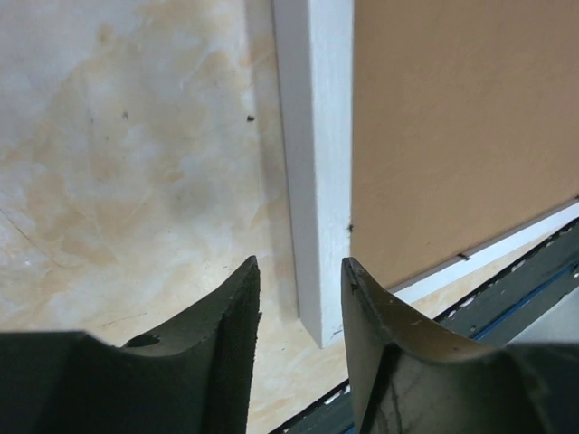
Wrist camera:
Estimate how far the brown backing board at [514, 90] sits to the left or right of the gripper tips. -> Right 11.8 cm
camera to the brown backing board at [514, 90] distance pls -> 21.5 cm
